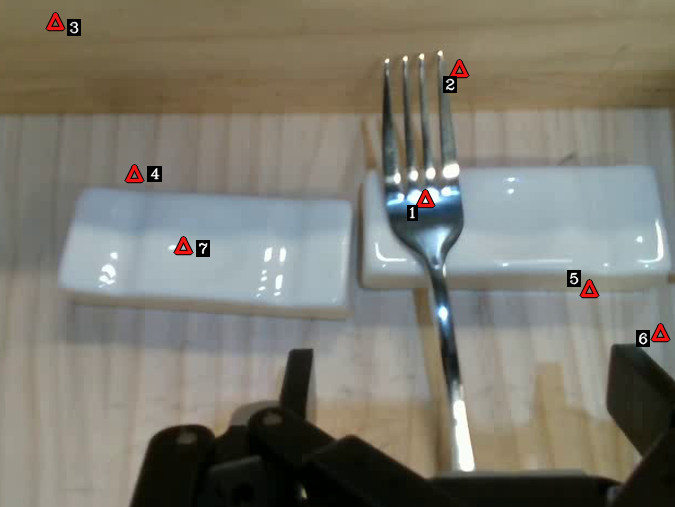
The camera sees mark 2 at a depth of 0.233 m.
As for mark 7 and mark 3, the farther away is mark 7.
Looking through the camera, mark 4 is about 0.271 m away.
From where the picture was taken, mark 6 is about 0.244 m away.
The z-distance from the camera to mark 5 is 0.244 m.
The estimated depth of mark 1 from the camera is 0.233 m.
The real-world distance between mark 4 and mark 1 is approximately 0.121 m.
